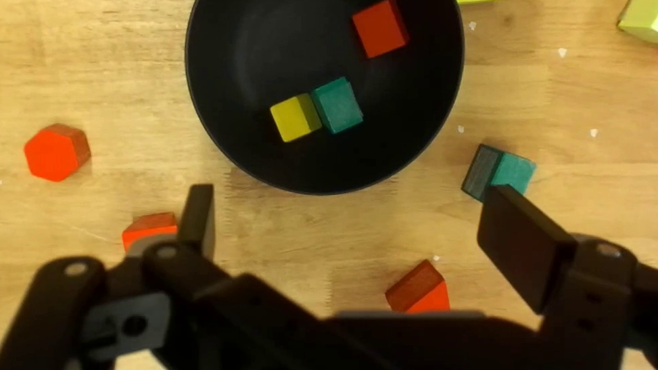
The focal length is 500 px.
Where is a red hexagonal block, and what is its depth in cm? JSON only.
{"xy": [55, 153], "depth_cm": 35.0}
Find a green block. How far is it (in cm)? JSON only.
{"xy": [338, 105], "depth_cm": 34.2}
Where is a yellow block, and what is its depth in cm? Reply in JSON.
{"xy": [294, 118], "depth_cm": 36.4}
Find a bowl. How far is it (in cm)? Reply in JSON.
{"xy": [274, 4], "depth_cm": 35.3}
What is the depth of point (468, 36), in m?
0.368
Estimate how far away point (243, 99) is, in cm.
36.2
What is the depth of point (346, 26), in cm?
36.1
